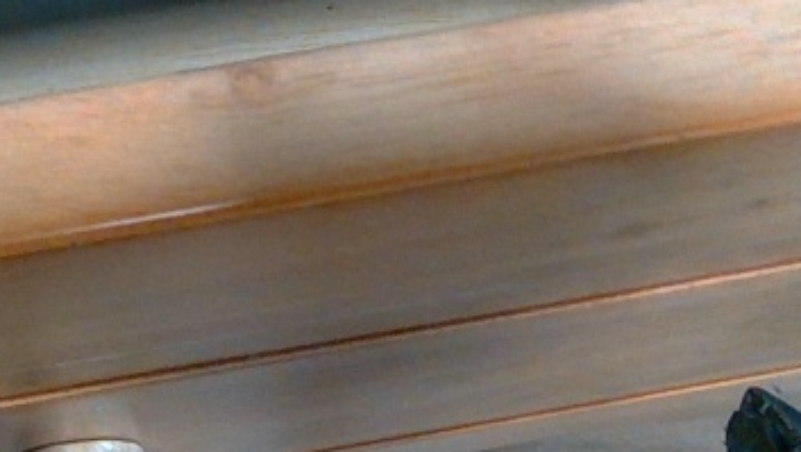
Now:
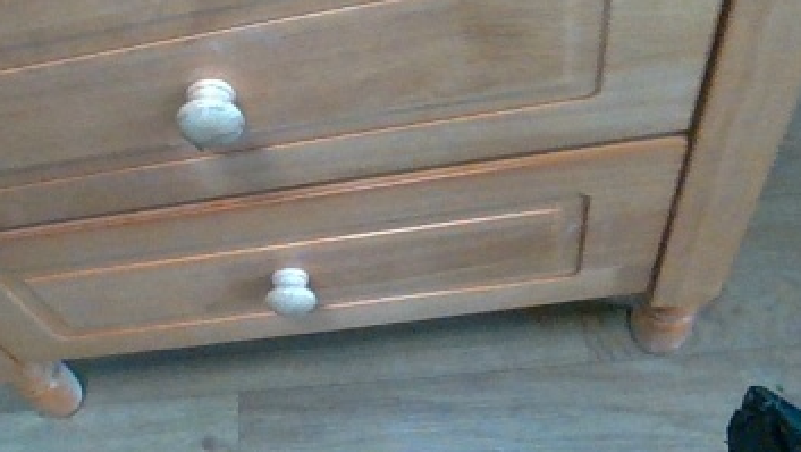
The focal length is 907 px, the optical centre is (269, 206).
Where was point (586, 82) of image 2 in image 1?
hidden
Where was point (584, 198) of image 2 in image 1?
hidden
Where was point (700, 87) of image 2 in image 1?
out of view
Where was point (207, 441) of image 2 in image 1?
out of view
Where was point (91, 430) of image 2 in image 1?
out of view
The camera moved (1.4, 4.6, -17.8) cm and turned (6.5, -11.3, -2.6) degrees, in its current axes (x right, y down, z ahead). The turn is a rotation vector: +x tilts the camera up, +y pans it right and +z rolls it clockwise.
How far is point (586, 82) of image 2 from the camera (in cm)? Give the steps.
Same point in image 1: hidden, so can't triangulate
Depth by eye ≈ 33.4 cm
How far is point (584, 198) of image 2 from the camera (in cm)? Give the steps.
Same point in image 1: hidden, so can't triangulate
Depth by eye ≈ 40.3 cm
